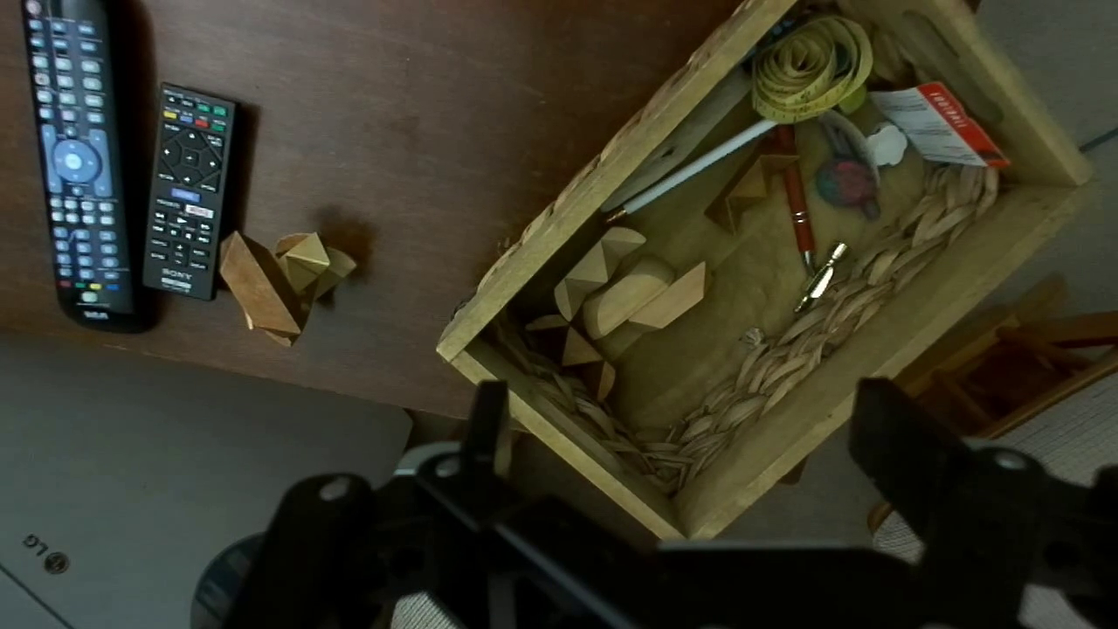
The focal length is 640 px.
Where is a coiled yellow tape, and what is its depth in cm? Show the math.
Position in the image: (813, 70)
Endpoints: (787, 34), (833, 108)
Span in pixels = √((833 − 787)² + (108 − 34)²) = 87 px
True span ≈ 4.9 cm
Depth = focal length × true span ÷ span in pixels = 640 × 4.9 ÷ 87 = 36.0 cm
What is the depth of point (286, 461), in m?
0.693
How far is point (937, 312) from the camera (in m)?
0.351
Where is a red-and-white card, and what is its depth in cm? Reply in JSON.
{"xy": [942, 122], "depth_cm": 35.7}
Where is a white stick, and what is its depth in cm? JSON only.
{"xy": [699, 165], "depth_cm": 40.2}
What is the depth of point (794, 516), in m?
1.142
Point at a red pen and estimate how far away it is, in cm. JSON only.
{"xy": [797, 205], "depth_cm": 42.4}
